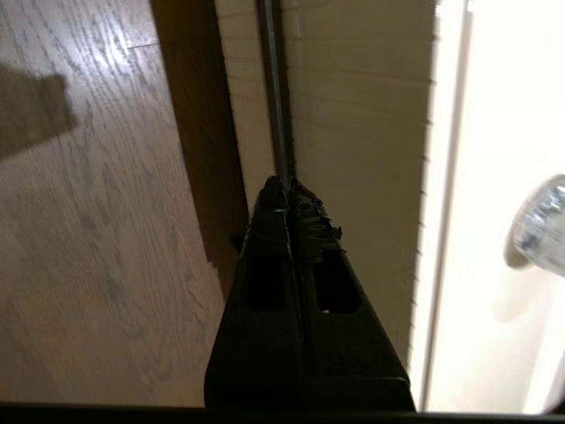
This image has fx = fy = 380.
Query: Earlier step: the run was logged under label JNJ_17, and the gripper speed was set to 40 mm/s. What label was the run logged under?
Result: JNJ_17
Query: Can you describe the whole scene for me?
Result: A black two-fingered gripper reaches in toward a cream panel with a narrow dark strip running along it. Wood-look flooring is on the left, and a bright white surface with a clear, faceted knob is on the right.
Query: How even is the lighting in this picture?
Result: Uneven, with bright and shadowed areas
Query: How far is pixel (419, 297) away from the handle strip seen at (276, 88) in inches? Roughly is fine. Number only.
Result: 8
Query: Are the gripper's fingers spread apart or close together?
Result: Close together
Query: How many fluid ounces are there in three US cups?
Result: Three US cups equal 24 US fluid ounces.
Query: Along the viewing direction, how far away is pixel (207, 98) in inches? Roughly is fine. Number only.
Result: 23
